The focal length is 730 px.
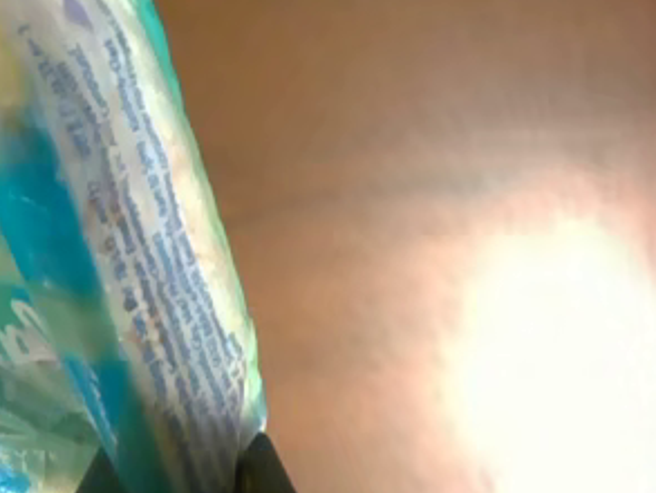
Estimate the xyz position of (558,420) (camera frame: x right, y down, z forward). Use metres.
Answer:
(0.099, 0.076, 0.353)

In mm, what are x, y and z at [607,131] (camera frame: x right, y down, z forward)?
(108, -46, 310)

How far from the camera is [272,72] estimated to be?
27.7 cm

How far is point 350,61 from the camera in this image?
0.921 feet

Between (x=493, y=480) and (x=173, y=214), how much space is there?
31.8cm

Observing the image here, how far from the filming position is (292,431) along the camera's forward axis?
0.331 meters

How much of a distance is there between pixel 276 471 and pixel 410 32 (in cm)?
22.8

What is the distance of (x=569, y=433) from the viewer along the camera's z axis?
1.169ft

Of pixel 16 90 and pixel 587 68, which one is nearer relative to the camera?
pixel 16 90

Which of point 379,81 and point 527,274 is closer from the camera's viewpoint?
point 379,81

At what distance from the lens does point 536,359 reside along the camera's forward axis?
340 millimetres

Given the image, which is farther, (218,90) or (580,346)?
(580,346)

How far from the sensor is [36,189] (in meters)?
0.060

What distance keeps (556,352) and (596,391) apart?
2.8 cm

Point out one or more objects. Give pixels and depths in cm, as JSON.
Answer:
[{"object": "green-and-white plastic Kleenex tissue pack", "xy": [23, 231], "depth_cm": 6.1}]

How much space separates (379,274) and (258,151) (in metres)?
0.073

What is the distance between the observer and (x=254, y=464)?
8.3 cm

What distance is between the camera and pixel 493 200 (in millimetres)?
311
